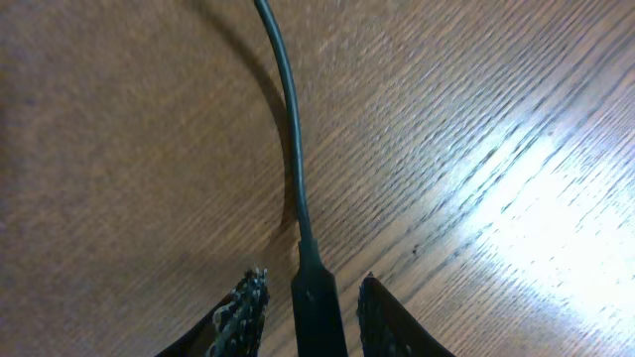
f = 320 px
What's the camera's distance to the spot at pixel (106, 86)? Use metres. Round it. -> 0.10
What's the camera's distance to the spot at pixel (366, 285)? Use metres. Round it. -> 0.09
What's the camera's distance to the spot at pixel (252, 197)? Use metres. Round it. -> 0.11
What's the camera's distance to the spot at pixel (253, 111)? Use metres. Round it. -> 0.11
What's the camera's distance to the spot at pixel (196, 115)? Use metres. Round it. -> 0.11
What's the camera's distance to the spot at pixel (448, 169)? Use metres. Round it. -> 0.12
